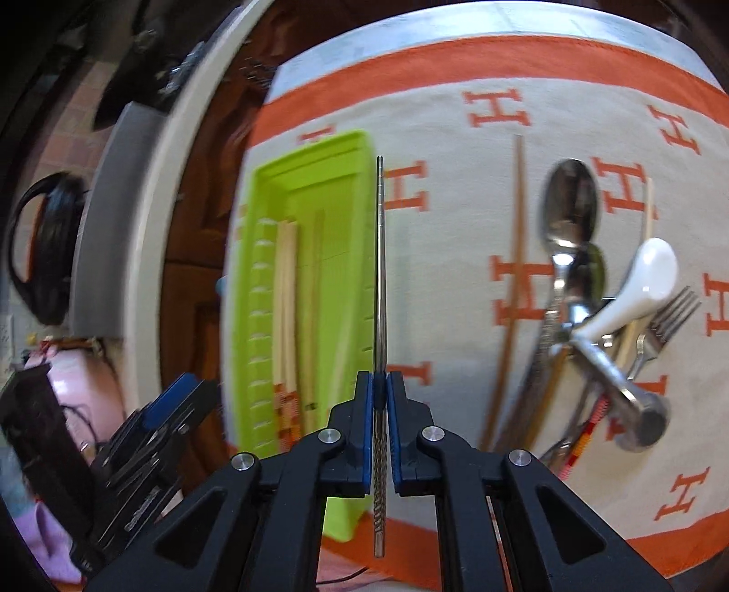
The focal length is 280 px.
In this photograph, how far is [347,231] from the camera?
0.208 metres

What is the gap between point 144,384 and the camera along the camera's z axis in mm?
246

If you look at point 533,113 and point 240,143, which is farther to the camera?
point 240,143

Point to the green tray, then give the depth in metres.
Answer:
[255,255], 0.213 metres

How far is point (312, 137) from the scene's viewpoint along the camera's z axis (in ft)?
0.773

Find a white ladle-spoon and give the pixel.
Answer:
(638, 292)

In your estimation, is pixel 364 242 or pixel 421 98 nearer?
pixel 364 242

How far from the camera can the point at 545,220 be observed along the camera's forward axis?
0.476 ft

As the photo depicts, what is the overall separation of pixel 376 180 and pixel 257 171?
11.7 centimetres

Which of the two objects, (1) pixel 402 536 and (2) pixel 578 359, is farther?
(1) pixel 402 536

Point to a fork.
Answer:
(670, 319)

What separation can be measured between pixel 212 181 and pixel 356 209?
33.6 cm

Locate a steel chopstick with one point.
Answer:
(381, 283)

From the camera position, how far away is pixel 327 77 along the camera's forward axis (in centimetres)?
23.7

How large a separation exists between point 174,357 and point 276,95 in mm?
385

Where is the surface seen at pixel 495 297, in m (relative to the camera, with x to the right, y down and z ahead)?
(0.072, -0.009, 0.161)

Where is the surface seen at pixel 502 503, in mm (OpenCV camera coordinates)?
(35, 53, 59)

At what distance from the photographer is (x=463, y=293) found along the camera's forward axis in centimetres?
17.0

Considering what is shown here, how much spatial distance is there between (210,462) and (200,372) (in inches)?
5.92

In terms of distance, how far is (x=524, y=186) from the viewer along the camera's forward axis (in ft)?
0.497

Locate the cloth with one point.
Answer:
(456, 150)

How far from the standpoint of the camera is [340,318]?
0.209 meters
